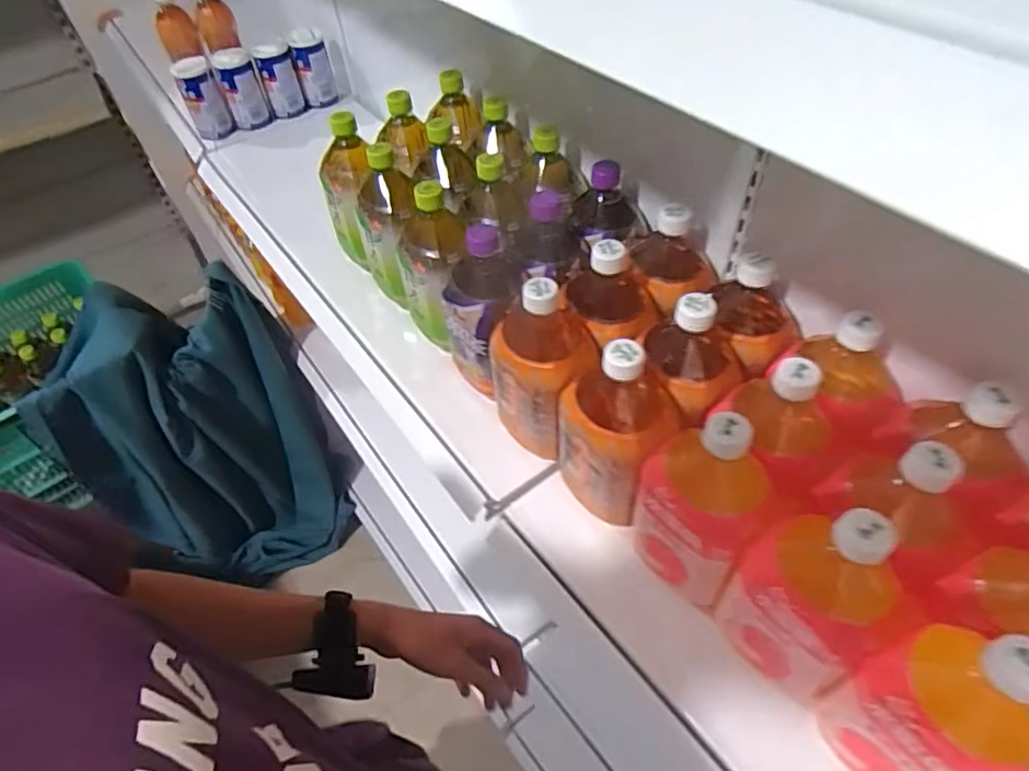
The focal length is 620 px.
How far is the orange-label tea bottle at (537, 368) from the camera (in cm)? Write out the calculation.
Edges: (561, 290), (503, 425)
Real size ≈ 14.3 cm
Size in the image = √((561 − 503)² + (425 − 290)²) = 147 px
Distance from the camera = focal length × real size ÷ size in the image = 620 × 14.3 ÷ 147 = 60.3 cm
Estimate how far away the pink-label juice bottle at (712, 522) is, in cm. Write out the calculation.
Edges: (750, 423), (653, 573)
Real size ≈ 14.1 cm
Size in the image = √((750 − 653)² + (573 − 423)²) = 179 px
Distance from the camera = focal length × real size ÷ size in the image = 620 × 14.1 ÷ 179 = 48.8 cm
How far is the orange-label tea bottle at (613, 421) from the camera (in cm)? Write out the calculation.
Edges: (620, 338), (620, 526)
Real size ≈ 16.6 cm
Size in the image = 526 − 338 = 188 px
Distance from the camera = focal length × real size ÷ size in the image = 620 × 16.6 ÷ 188 = 54.7 cm
